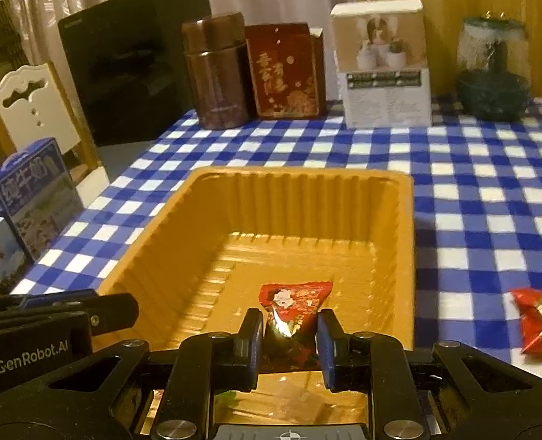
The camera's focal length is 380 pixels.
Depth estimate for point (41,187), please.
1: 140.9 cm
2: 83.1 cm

2

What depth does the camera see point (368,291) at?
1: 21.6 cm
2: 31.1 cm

2

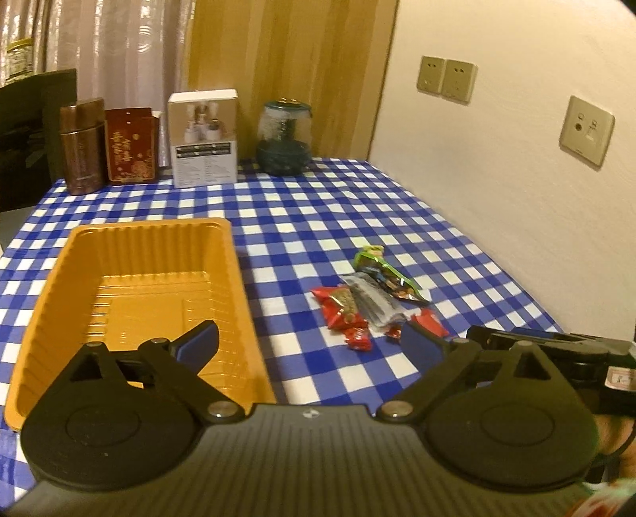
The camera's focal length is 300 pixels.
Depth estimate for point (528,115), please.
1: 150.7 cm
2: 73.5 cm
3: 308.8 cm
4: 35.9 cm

4

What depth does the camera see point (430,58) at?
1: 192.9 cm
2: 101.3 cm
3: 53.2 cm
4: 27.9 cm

3

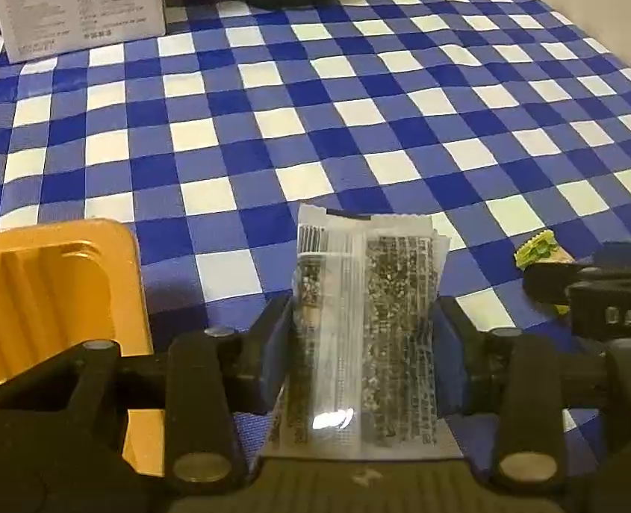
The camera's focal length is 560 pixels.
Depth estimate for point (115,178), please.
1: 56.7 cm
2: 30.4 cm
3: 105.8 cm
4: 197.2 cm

2

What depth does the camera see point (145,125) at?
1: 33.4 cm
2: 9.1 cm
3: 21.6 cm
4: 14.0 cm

1

